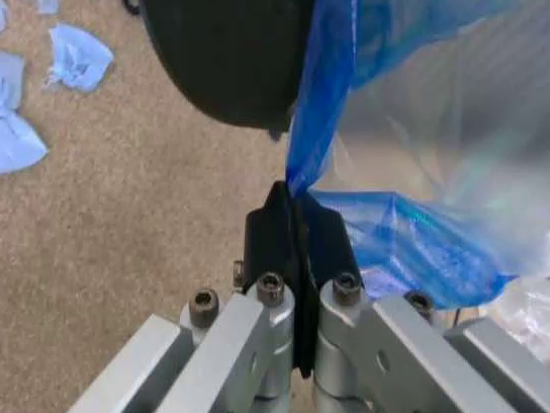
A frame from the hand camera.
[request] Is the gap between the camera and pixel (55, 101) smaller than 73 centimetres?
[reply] yes
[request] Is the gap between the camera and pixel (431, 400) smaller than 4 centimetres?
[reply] no
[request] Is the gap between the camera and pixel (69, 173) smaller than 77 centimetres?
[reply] yes
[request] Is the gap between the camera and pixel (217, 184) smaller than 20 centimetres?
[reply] no
